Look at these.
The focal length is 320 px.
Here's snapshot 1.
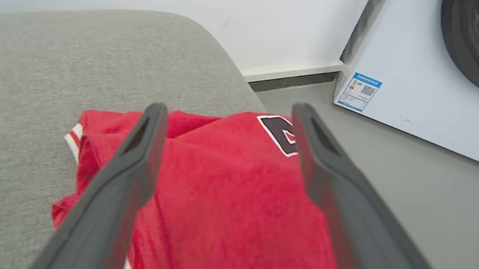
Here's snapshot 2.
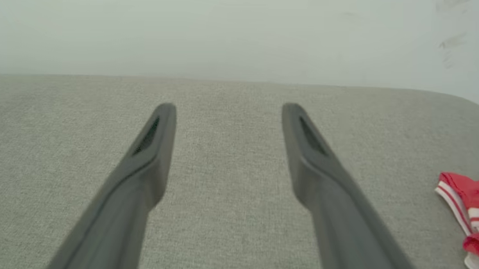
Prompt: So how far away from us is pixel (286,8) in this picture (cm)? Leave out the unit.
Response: 59.3

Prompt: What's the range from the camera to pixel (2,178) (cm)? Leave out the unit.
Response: 31.4

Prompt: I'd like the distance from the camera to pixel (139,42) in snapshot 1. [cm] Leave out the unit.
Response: 33.8

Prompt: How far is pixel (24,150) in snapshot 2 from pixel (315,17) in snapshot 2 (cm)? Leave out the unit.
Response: 53.1

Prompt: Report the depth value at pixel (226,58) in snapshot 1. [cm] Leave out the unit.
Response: 39.5

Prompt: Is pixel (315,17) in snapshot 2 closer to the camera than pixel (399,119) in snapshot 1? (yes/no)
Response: yes

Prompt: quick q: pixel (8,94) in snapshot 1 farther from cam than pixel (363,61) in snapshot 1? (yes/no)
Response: no

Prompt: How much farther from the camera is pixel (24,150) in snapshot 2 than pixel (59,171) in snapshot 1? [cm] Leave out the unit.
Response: 13.8

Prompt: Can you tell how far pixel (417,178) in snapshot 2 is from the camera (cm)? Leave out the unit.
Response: 32.9

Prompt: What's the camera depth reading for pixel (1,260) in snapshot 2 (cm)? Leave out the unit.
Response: 25.2

